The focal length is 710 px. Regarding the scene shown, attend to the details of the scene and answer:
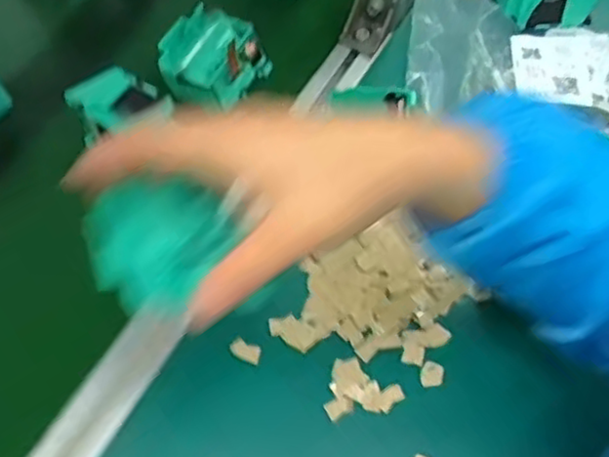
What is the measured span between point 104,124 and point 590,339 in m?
0.35

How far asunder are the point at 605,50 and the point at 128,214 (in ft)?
1.43

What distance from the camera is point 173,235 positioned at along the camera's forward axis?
329 mm

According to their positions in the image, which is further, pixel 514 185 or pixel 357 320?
pixel 357 320

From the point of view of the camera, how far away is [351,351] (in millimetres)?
505

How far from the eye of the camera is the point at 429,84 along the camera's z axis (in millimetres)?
576

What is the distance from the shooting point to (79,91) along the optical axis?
0.53 meters

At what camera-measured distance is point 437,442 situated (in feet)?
1.56

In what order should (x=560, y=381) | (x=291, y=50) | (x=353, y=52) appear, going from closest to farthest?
(x=560, y=381) < (x=353, y=52) < (x=291, y=50)

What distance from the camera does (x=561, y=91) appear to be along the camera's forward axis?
22.54 inches

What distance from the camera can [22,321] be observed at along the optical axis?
56.9 centimetres

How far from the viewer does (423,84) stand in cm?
57.5

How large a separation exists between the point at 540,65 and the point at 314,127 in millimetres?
322

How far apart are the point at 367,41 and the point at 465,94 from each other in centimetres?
11.0

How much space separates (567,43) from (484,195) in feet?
1.01

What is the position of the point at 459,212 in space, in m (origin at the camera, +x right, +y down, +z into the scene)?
(0.076, -0.008, 0.350)

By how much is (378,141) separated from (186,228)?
98 mm

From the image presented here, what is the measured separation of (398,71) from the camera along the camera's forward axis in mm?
590

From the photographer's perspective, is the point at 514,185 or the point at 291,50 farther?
the point at 291,50

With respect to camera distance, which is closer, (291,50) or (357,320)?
(357,320)

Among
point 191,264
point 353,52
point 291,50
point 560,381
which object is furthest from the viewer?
point 291,50

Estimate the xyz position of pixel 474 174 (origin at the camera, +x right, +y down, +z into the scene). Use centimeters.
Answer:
(8.1, -2.6, 34.0)

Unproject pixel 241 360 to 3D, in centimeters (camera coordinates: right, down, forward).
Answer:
(-4.5, 9.5, 50.4)
